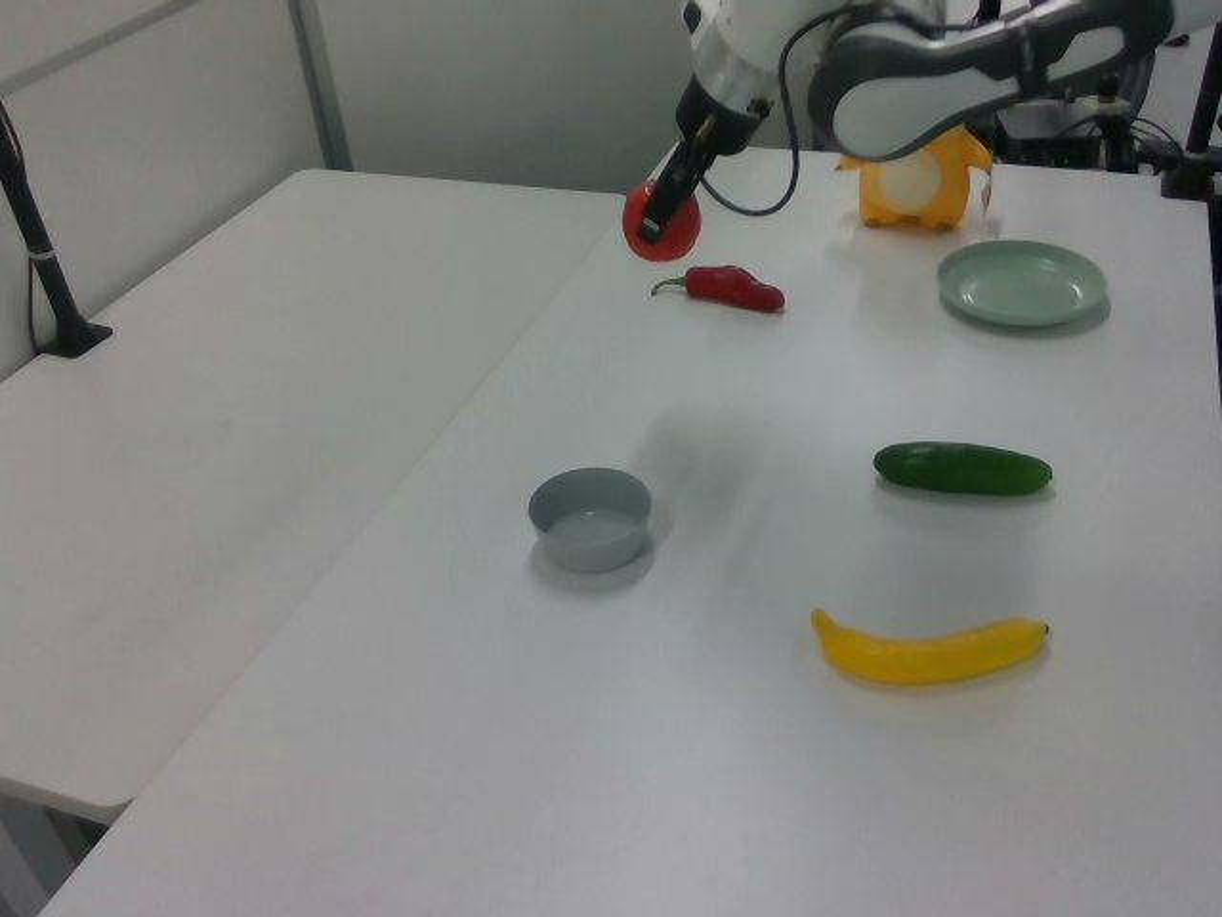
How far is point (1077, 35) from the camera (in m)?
0.828
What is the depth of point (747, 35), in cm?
95.2
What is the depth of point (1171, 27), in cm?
83.3
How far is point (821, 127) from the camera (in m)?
0.911
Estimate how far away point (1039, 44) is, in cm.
83.6
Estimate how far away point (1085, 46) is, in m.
0.833
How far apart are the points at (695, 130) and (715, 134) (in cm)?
1.8
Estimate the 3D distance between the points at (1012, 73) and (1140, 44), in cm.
8.8
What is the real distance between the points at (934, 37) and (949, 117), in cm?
7.7
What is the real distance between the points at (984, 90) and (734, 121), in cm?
23.1
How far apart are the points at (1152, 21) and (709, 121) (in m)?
0.359
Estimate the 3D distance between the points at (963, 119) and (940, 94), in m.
0.031
